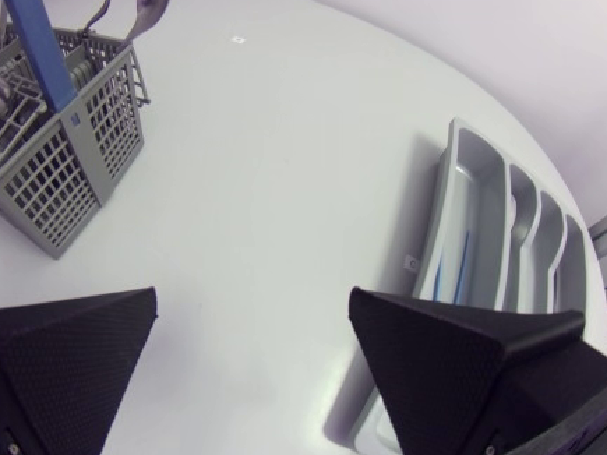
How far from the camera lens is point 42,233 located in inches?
6.69

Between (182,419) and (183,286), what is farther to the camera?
(183,286)

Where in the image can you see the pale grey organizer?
(479, 218)

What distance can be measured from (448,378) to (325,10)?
653mm

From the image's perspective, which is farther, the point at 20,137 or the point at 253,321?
the point at 253,321

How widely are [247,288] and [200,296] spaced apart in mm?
38

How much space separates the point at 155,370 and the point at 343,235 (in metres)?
0.197

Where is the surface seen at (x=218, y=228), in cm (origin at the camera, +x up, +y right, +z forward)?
(-0.1, -7.1, 26.1)

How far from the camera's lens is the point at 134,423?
0.567 ft

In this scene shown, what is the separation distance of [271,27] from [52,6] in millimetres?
479

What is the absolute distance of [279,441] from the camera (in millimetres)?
196

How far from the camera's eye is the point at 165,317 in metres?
0.216

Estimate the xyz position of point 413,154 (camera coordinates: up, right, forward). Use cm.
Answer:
(8.8, 13.9, 37.1)

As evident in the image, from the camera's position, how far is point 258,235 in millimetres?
268

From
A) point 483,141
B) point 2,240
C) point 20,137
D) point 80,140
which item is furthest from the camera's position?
point 483,141

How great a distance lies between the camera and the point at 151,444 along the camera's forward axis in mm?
169

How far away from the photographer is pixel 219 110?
1.056 ft

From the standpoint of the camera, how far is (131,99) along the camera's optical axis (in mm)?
215
